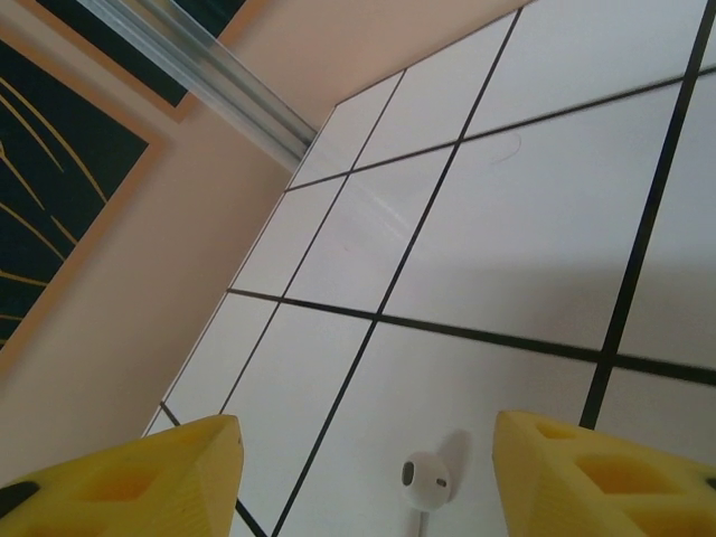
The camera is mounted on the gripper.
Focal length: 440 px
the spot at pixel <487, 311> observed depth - 6.0in
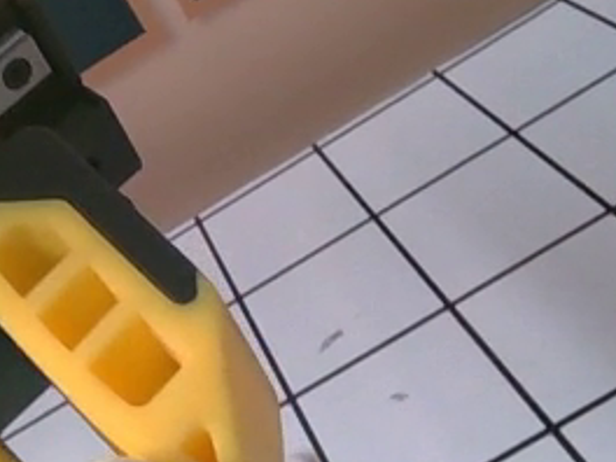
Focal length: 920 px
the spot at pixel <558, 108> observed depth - 23.8in
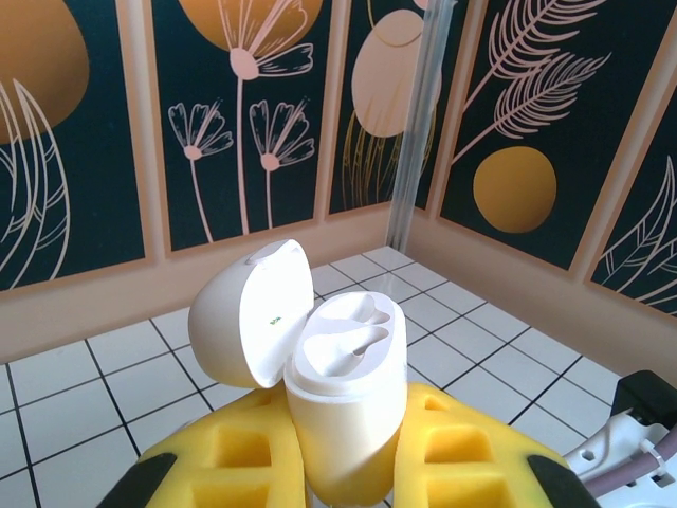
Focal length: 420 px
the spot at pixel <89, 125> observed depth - 21.6in
